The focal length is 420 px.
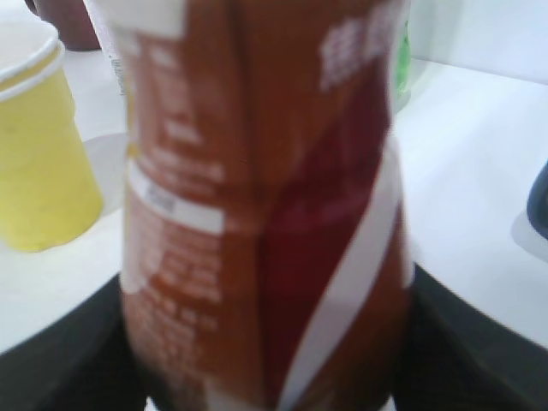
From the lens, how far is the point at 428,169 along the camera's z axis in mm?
239

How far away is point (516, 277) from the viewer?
180 millimetres

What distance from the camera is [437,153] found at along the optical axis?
0.814 ft

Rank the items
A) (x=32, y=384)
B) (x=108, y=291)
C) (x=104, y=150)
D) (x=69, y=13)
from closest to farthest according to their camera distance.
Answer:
(x=32, y=384) < (x=108, y=291) < (x=104, y=150) < (x=69, y=13)

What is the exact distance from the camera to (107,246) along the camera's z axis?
205mm

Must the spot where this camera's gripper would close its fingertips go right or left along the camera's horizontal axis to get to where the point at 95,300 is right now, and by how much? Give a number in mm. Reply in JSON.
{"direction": "left", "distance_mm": 37}

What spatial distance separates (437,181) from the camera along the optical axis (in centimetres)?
23.1

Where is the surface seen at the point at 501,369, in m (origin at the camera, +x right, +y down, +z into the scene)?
(0.034, 0.027, 0.064)

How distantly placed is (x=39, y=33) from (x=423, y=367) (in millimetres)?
184

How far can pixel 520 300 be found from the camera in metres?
0.171

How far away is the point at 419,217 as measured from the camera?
0.700ft

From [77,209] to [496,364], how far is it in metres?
0.193

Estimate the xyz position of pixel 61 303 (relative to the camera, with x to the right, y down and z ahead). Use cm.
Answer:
(-9.2, 4.9, 18.2)

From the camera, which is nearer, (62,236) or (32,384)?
(32,384)

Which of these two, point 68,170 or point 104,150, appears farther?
point 104,150

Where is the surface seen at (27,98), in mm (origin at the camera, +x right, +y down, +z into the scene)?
(-93, -34, 158)

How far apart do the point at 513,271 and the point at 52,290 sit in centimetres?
20.1

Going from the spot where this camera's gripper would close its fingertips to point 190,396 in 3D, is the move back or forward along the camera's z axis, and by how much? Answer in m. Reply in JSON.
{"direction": "back", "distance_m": 0.050}

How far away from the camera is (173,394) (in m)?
0.073

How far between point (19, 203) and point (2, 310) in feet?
0.154

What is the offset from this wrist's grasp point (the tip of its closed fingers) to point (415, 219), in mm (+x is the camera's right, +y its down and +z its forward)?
(71, -11, 91)

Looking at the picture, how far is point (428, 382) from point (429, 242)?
0.127 metres

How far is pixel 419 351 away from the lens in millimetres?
85

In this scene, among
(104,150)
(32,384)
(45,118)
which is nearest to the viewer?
(32,384)

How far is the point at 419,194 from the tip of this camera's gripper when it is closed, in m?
0.132

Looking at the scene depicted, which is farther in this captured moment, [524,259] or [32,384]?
[524,259]
